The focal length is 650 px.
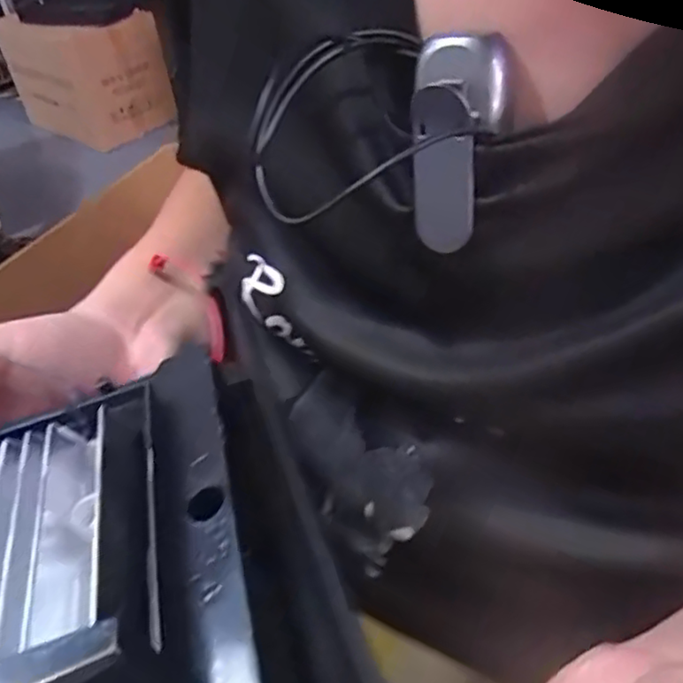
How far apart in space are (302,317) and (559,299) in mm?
106

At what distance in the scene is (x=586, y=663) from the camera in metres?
0.176

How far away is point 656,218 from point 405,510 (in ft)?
0.479

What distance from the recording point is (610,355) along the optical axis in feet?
0.610

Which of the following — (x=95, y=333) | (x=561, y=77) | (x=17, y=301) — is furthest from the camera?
(x=17, y=301)

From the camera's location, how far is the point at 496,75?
16.5 cm

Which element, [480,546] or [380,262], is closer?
[380,262]

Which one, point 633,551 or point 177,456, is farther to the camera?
point 633,551

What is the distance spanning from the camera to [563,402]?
0.653ft

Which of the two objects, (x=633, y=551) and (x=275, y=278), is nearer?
(x=633, y=551)

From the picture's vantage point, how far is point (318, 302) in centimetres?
24.9

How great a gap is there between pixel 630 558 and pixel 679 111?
147 mm

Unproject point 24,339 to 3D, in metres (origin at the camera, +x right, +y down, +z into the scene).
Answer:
(-0.122, -0.001, 0.248)

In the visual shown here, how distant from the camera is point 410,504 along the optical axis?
0.258 metres

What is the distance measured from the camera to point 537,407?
20.4 cm

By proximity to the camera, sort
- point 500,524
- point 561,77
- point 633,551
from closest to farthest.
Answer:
point 561,77 < point 633,551 < point 500,524

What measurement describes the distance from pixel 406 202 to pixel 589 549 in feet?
0.463

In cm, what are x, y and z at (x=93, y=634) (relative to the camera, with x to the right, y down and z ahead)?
(-4.5, 5.3, 11.6)

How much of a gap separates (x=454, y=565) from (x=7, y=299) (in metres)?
0.731

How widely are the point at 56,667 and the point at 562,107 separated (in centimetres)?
17.0

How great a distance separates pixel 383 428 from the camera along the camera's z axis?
0.264 m

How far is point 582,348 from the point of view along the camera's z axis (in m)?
0.188

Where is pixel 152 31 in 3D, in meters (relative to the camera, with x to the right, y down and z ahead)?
(-0.743, -1.219, 2.537)
